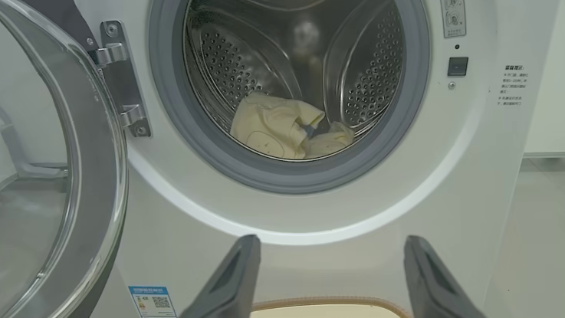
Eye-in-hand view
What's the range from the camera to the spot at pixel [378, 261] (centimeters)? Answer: ~54.8cm
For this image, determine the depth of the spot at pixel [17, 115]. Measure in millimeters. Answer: ~344mm
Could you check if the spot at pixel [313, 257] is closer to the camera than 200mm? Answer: No
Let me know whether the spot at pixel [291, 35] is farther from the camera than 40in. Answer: No
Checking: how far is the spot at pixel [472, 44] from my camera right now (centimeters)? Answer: ~41.6cm
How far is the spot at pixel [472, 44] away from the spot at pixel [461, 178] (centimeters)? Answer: ~16.7cm
